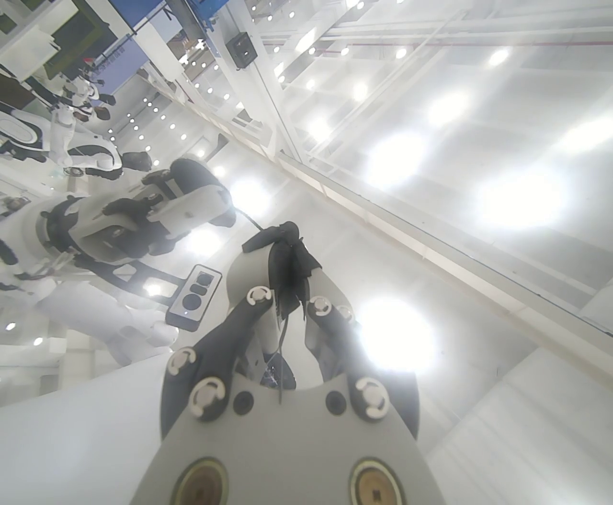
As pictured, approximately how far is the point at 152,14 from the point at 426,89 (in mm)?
5184

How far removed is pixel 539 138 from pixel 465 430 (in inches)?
148.91

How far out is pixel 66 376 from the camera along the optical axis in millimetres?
3654

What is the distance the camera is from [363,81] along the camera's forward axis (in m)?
4.56

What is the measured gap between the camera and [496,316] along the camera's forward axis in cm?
286.8

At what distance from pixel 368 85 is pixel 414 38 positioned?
98.0cm

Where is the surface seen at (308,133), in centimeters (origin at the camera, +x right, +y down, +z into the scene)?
(32.7, -281.1, 510.4)

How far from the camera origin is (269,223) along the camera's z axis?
4935 millimetres

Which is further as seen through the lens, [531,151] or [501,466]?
[531,151]

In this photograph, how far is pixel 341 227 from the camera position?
4.26m

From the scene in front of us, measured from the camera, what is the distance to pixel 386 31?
14.158 ft

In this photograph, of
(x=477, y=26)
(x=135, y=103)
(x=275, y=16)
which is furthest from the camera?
(x=135, y=103)

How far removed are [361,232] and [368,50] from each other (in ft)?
13.30

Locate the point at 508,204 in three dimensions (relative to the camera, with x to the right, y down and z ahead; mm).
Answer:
(2738, -594, 2743)

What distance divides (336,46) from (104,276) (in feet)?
23.04

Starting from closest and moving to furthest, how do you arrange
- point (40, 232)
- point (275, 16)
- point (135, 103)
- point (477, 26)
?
point (40, 232) < point (477, 26) < point (275, 16) < point (135, 103)

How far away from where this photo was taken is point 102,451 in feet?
0.98

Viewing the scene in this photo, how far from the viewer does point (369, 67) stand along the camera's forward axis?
4.51 metres

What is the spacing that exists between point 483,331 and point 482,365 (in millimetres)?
436

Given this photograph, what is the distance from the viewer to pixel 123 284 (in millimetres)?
218

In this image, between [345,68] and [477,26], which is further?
[345,68]

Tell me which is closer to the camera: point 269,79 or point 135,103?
point 269,79

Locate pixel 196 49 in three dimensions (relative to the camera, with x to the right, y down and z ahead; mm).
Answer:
(-2288, -4648, 4945)
